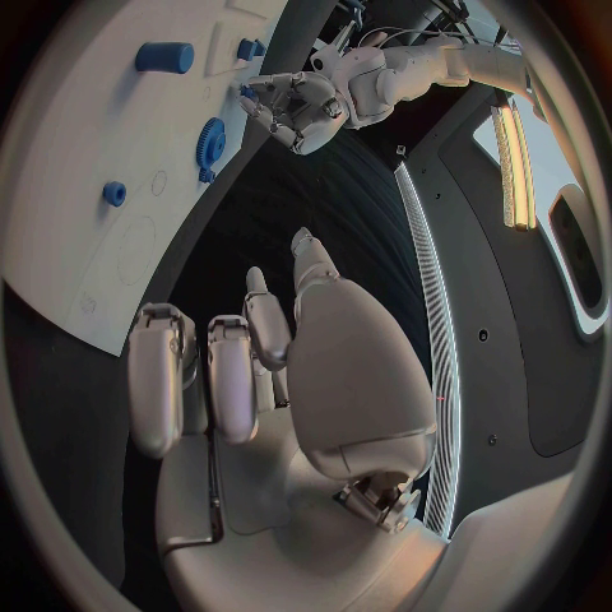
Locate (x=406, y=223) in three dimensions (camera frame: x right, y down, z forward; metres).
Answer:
(1.406, -0.881, 1.968)

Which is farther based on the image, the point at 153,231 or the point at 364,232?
the point at 364,232

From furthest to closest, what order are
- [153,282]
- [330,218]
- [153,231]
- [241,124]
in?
[330,218], [241,124], [153,282], [153,231]

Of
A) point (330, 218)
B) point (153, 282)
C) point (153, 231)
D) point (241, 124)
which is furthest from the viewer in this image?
point (330, 218)

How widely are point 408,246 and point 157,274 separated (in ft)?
7.246

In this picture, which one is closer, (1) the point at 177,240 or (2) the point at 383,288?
(1) the point at 177,240

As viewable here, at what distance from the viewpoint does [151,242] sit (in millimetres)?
154

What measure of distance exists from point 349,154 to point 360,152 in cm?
38.7

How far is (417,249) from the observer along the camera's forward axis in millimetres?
1878

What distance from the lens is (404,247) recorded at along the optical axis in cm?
166.3

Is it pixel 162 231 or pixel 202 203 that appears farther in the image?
pixel 202 203

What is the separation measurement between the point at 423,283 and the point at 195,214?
2.171m

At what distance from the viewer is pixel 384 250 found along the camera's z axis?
1.333 metres

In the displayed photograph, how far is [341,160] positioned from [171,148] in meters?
1.661

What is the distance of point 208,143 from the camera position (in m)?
0.169

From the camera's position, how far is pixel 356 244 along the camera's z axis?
1101 millimetres

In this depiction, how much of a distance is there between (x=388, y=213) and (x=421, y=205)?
0.809 m

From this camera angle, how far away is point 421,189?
1.895 metres

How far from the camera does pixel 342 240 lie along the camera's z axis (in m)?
1.015

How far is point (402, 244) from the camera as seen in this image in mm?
1640

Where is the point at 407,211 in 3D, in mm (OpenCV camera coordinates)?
(1558, -1116, 2110)

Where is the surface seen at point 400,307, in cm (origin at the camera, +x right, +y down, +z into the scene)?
(80.4, 1.7, 125.8)

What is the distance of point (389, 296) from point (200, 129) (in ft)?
4.296
